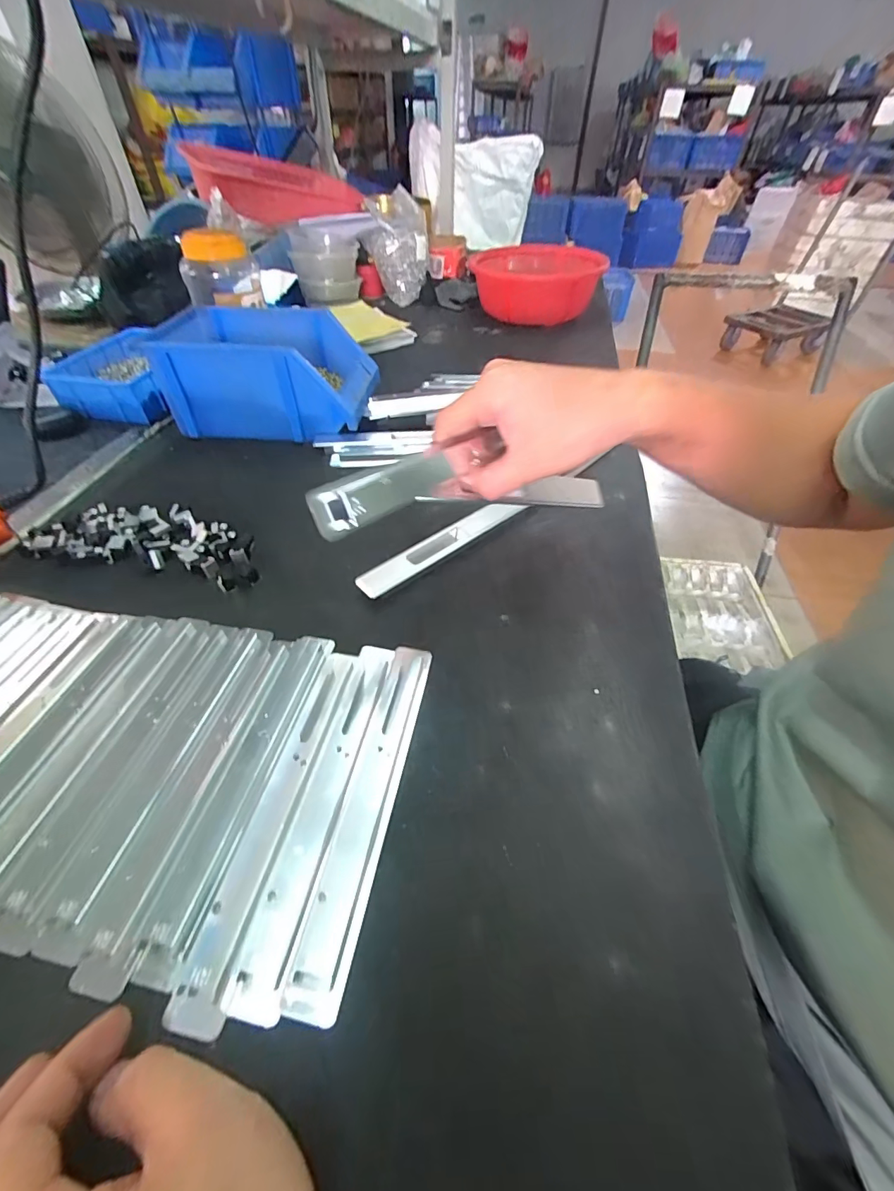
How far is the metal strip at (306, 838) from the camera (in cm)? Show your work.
Endpoints: (363, 652), (246, 1023)
Real span ≈ 23.4 cm
Span in the image = sqrt((363 - 246)^2 + (1023 - 652)^2) = 389 px
Focal length ≈ 450 px
Distance = focal length * real span / span in the image = 450 * 23.4 / 389 = 27.1 cm
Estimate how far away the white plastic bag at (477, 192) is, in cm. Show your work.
Endpoints: (409, 155), (543, 155)
Real span ≈ 38.7 cm
Span in the image = 543 - 409 = 134 px
Distance = focal length * real span / span in the image = 450 * 38.7 / 134 = 130.0 cm
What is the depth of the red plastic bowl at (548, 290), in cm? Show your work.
Endpoints: (469, 267), (608, 267)
Real span ≈ 27.9 cm
Span in the image = 608 - 469 = 139 px
Distance = focal length * real span / span in the image = 450 * 27.9 / 139 = 90.3 cm
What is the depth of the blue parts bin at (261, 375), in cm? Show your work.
Endpoints: (151, 373), (378, 376)
Real span ≈ 29.2 cm
Span in the image = sqrt((378 - 151)^2 + (376 - 373)^2) = 227 px
Distance = focal length * real span / span in the image = 450 * 29.2 / 227 = 57.9 cm
